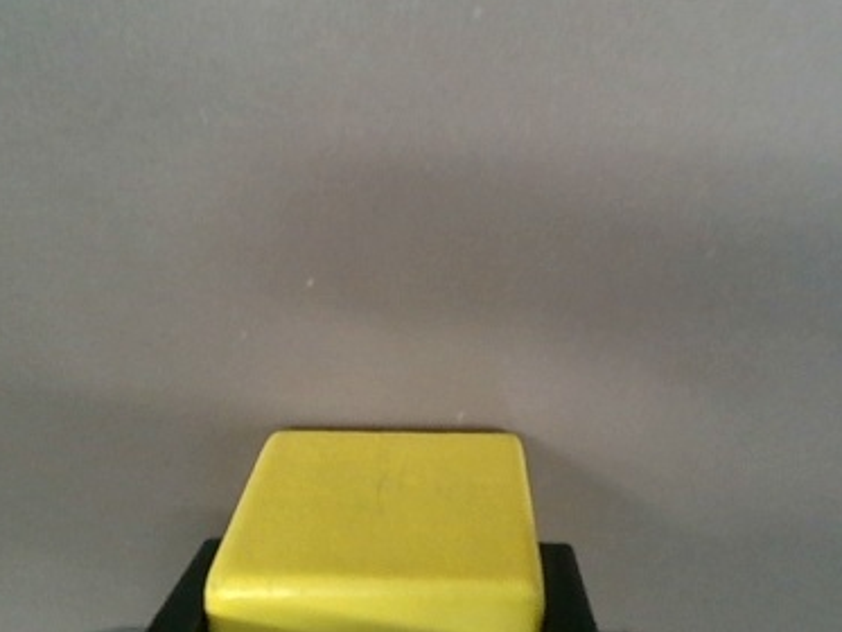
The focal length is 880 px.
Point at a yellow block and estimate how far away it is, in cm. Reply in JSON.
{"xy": [371, 597], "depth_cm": 12.9}
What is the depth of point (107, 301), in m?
0.166
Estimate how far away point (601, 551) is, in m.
0.180
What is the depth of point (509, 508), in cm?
14.7
